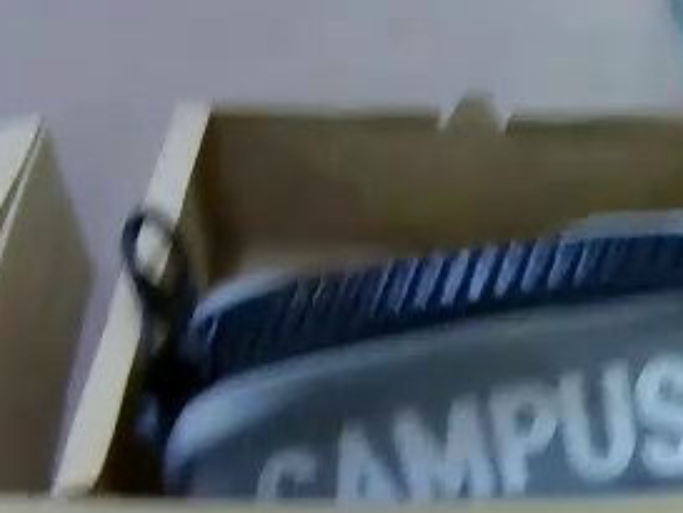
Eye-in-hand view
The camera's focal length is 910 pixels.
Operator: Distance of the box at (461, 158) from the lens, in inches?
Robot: 15
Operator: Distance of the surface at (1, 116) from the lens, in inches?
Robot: 20
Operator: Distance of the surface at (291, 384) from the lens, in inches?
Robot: 11
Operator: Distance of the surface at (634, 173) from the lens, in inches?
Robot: 15
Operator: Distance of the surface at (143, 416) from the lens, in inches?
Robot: 11
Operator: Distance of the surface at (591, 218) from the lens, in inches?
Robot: 16
